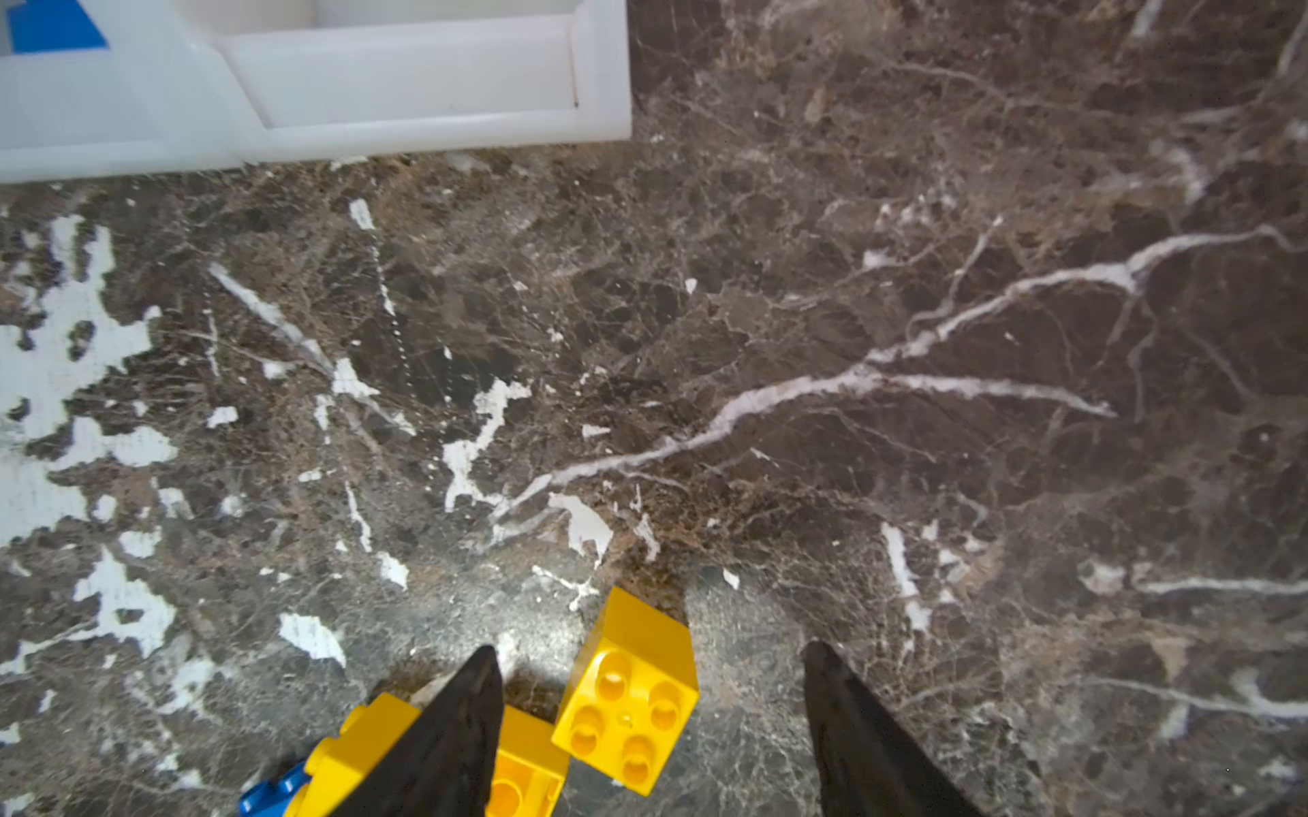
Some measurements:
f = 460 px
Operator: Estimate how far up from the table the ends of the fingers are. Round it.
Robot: 7 centimeters
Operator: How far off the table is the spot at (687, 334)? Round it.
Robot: 0 centimeters
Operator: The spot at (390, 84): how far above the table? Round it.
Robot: 4 centimeters
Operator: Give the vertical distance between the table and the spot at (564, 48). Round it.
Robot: 4 centimeters
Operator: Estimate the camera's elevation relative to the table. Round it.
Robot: 17 centimeters
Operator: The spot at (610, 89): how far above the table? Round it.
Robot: 4 centimeters
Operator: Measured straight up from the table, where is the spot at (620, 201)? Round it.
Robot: 0 centimeters
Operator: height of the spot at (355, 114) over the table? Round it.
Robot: 4 centimeters
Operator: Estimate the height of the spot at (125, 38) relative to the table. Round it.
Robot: 5 centimeters
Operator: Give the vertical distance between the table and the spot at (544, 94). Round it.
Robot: 4 centimeters
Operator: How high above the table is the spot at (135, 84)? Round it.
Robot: 5 centimeters
